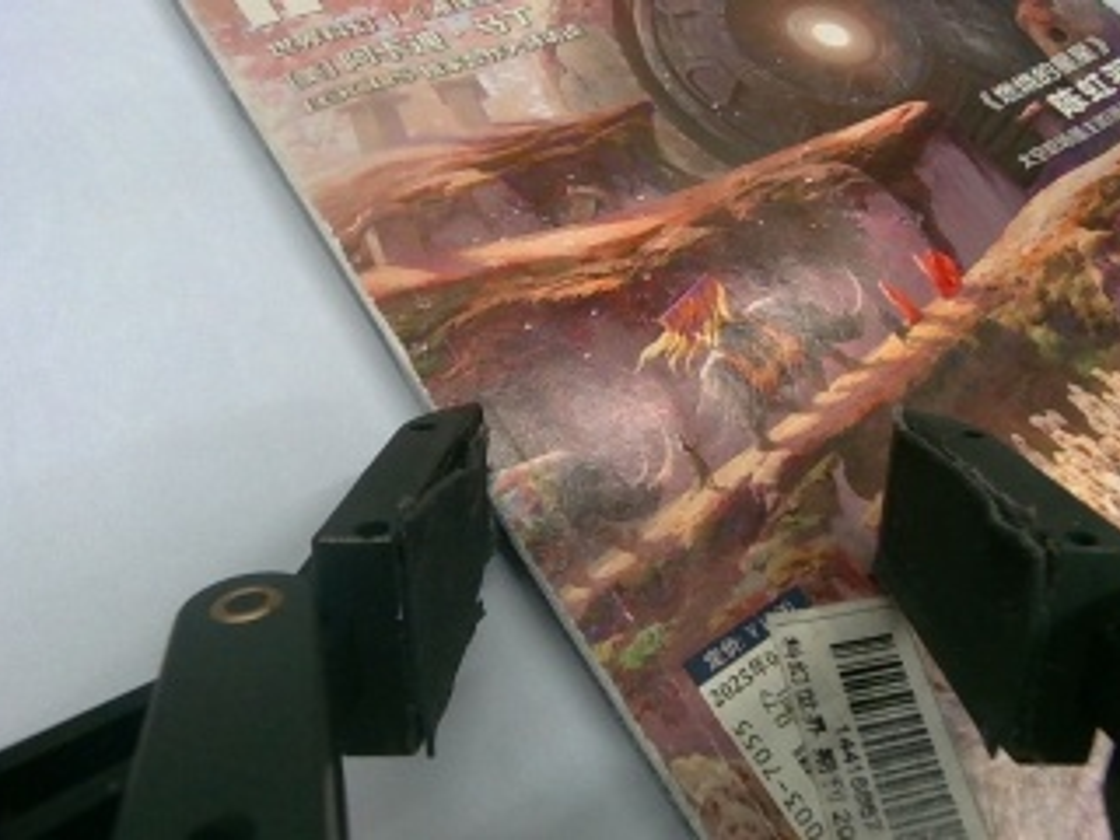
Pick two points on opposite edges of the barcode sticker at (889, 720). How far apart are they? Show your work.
Real span ≈ 1.5 cm
Edges: (808, 751), (936, 703)
Span in the image = sqrt((936 - 808)^2 + (751 - 703)^2) = 137 px
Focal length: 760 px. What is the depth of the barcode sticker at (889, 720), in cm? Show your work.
Depth = focal length * real span / span in the image = 760 * 1.5 / 137 = 8.3 cm
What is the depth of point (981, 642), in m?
0.073
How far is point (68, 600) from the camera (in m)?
0.097
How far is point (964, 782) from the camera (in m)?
0.083
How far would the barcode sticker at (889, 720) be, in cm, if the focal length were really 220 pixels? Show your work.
Depth = focal length * real span / span in the image = 220 * 1.5 / 137 = 2.4 cm
